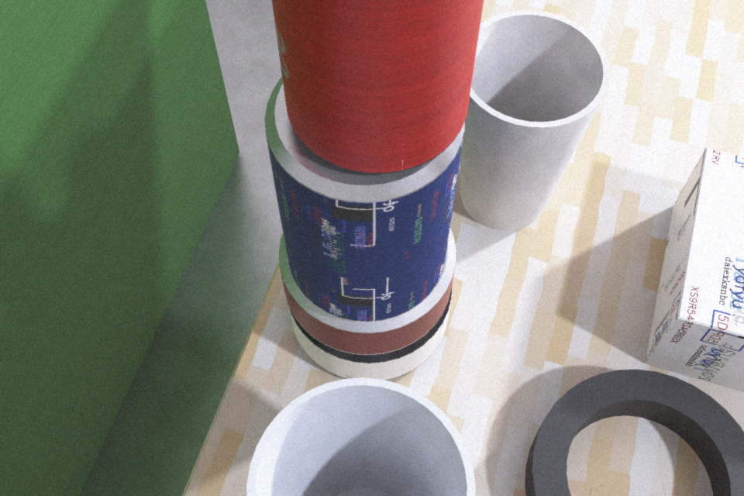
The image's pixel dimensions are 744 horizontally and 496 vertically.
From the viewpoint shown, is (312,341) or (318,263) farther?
(312,341)

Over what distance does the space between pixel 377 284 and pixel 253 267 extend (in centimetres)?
97.6

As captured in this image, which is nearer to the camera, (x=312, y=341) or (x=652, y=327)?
(x=312, y=341)

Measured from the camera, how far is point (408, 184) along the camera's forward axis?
0.31 meters

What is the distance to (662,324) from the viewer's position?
452mm

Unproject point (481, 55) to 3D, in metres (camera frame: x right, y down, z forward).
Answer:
(0.055, -0.097, 0.451)

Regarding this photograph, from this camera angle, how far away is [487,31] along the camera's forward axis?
1.444ft

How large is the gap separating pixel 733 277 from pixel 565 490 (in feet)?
0.43

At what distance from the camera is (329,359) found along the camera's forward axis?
1.469 feet

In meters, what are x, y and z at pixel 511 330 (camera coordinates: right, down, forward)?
(0.075, 0.044, 0.480)

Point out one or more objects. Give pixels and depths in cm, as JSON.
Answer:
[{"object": "cup", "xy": [530, 87], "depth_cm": 48.0}]

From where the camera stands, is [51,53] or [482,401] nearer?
[482,401]

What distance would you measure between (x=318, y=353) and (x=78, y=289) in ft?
2.08

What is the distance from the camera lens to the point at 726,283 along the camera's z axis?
1.405ft

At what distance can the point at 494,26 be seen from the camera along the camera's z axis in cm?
44.1

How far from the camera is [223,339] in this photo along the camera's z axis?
127.2cm

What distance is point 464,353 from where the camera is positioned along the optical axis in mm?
473

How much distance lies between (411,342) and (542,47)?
164mm
